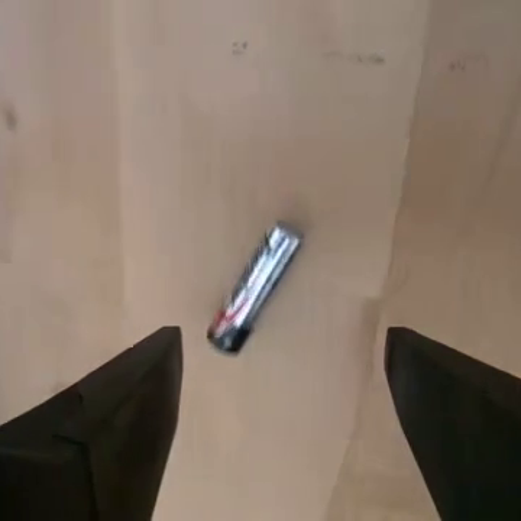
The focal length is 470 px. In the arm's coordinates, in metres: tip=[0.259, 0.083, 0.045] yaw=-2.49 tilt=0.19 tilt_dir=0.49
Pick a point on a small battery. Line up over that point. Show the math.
Small battery: pixel (230, 326)
Where the gripper would land: (311, 276)
Offset right in the image ≈ -0.027 m
Offset up in the image ≈ -0.019 m
Image right, in the arm's axes = (cos(yaw), sin(yaw)) = (cos(-2.49), sin(-2.49)) = (-0.795, -0.606)
Image up, in the arm's axes = (-sin(yaw), cos(yaw)) = (0.606, -0.795)
Move = offset right · image right + offset up · image up = -0.027 · (-0.795, -0.606) + (-0.019) · (0.606, -0.795) = (0.010, 0.031) m
New position = tip + move = (0.259, 0.083) + (0.010, 0.031) = (0.269, 0.114) m
Distance to move = √(0.010² + 0.031²) = 0.033 m
Lined up before the move (within 0.02 m)? 0.033 ≥ 0.02, so no
